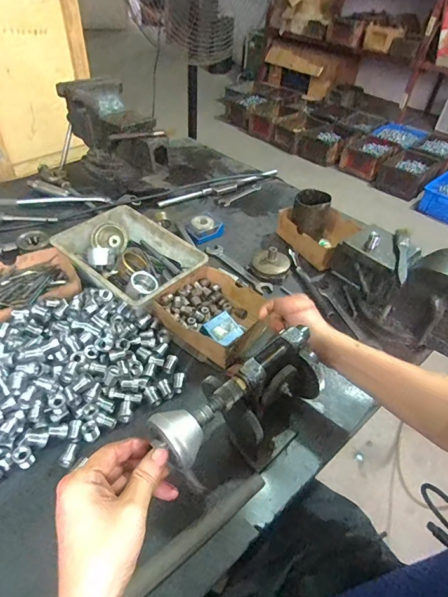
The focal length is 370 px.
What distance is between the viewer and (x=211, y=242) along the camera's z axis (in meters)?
0.832

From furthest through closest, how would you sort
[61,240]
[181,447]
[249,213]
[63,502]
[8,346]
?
[249,213] → [61,240] → [8,346] → [181,447] → [63,502]

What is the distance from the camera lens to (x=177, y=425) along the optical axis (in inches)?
12.28

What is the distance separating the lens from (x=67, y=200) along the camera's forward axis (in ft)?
2.881

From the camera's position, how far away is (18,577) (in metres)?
0.381

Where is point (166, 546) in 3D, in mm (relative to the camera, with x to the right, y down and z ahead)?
(-61, 266, 396)

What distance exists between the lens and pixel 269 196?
98.6 cm

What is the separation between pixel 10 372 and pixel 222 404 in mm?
301

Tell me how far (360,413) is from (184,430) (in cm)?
33.4

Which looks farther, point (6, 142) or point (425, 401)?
point (6, 142)

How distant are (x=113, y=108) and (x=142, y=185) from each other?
0.205 metres

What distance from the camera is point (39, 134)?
1981 millimetres

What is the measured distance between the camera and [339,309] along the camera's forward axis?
68.4cm

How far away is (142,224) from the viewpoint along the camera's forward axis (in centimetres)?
74.5

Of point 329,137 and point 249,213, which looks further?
point 329,137

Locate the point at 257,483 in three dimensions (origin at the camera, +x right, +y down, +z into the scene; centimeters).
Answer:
(4.1, 22.3, 44.7)

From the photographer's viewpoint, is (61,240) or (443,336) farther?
(61,240)

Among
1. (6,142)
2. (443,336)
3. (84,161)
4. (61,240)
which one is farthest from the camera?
(6,142)

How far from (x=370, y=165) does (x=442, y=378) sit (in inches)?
92.97

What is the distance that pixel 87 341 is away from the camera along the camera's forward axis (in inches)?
21.39

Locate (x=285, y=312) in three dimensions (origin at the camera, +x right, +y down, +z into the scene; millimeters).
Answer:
(83, 19, 499)

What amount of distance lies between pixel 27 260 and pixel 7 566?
471 mm

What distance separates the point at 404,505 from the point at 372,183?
203.7cm
